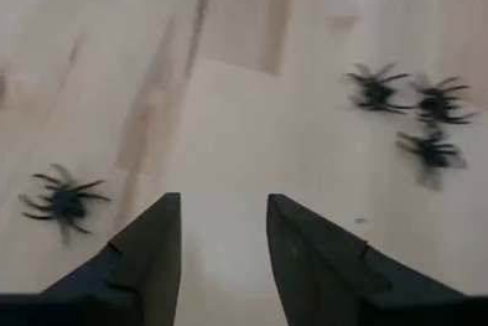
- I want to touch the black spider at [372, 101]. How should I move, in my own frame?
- right 8.2 centimeters, up 0.6 centimeters, forward 10.0 centimeters
